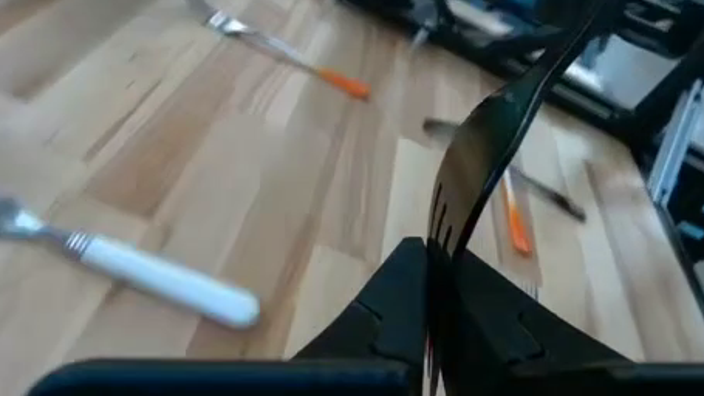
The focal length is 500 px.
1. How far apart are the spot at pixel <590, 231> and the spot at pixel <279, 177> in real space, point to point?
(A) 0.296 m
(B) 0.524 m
A
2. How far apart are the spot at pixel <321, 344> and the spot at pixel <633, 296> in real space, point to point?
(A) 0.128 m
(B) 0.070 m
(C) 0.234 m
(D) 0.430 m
D
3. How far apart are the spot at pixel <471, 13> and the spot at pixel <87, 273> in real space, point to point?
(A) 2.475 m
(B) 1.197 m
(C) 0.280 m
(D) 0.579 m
D
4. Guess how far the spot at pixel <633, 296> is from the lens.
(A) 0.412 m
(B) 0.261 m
A
